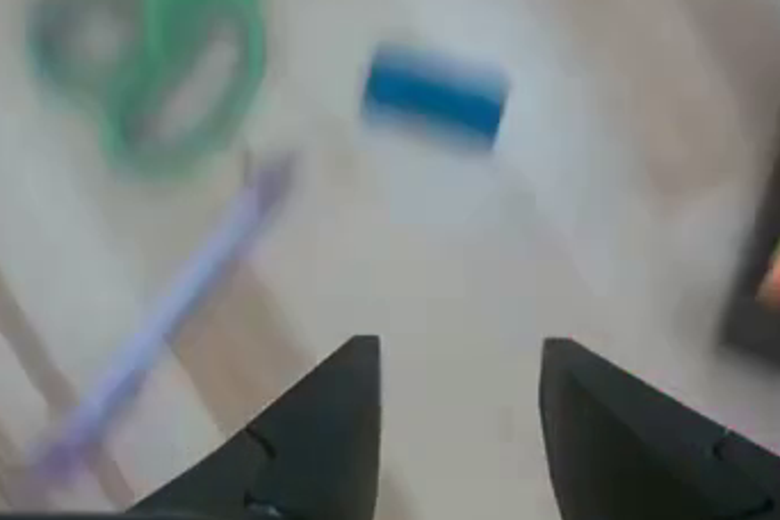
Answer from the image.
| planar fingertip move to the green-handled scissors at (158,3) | left by 92 mm; up by 42 mm |
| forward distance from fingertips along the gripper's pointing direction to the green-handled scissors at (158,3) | 172 mm |
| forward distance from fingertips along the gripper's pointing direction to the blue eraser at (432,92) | 172 mm |
